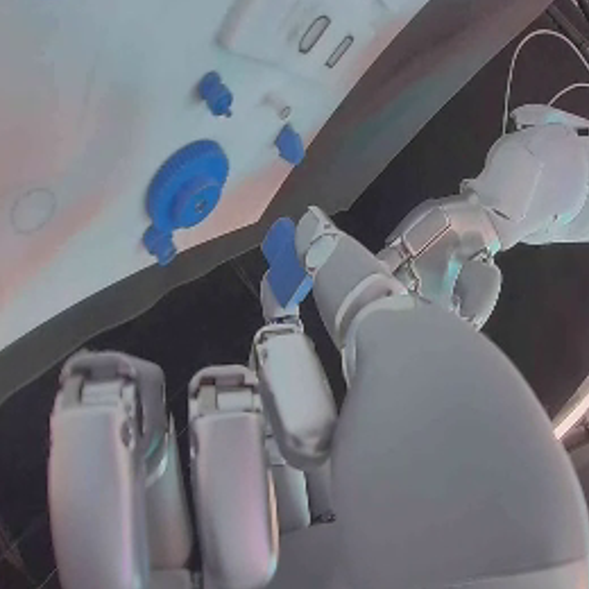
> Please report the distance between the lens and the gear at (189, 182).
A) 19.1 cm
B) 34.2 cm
A) 19.1 cm
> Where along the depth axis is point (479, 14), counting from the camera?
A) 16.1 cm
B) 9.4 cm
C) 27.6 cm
C) 27.6 cm
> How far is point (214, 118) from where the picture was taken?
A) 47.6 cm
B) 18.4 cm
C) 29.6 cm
B) 18.4 cm
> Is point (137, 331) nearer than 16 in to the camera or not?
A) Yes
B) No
B) No
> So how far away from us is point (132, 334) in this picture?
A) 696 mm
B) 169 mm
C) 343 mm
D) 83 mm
A) 696 mm
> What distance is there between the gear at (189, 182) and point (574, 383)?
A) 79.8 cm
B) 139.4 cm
B) 139.4 cm
